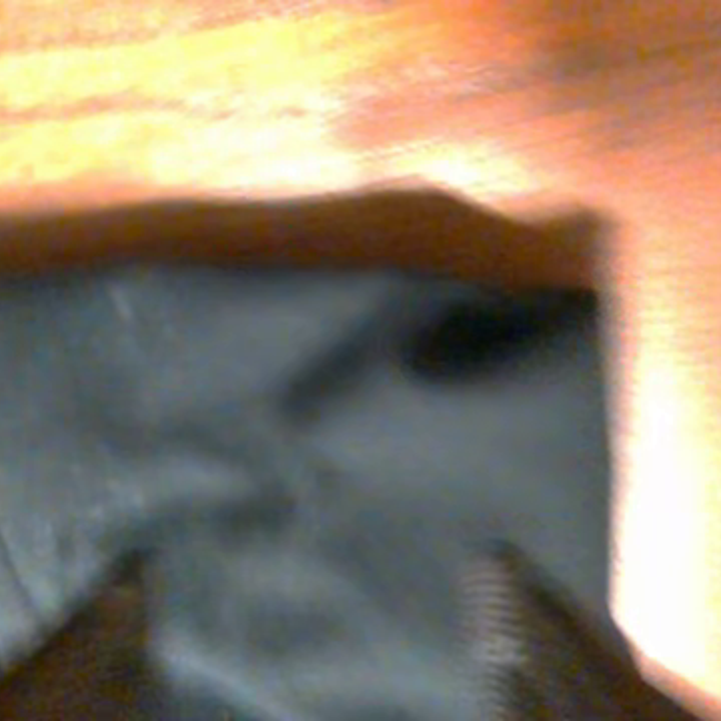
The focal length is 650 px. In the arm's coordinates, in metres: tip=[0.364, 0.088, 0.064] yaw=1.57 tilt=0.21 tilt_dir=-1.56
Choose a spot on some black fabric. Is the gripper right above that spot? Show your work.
Black fabric: at (295, 429)
Spot straight below the gripper: (366, 413)
Error right in the picture ≈ -0.016 m
Error up in the picture ≈ -0.007 m
Picture right, in the arm's axes = (cos(yaw), sin(yaw)) = (cos(1.57), sin(1.57)) = (0.001, 1.000)
Picture up, in the arm's axes = (-sin(yaw), cos(yaw)) = (-1.000, 0.001)
Move = error right · picture right + error up · picture up = -0.016 · (0.001, 1.000) + (-0.007) · (-1.000, 0.001) = (0.007, -0.016) m
Target = tip + move = (0.364, 0.088) + (0.007, -0.016) = (0.371, 0.072) m
Length of the move = √(0.007² + (-0.016)²) = 0.017 m
Lined up (within 0.02 m)? 0.017 < 0.02, so yes
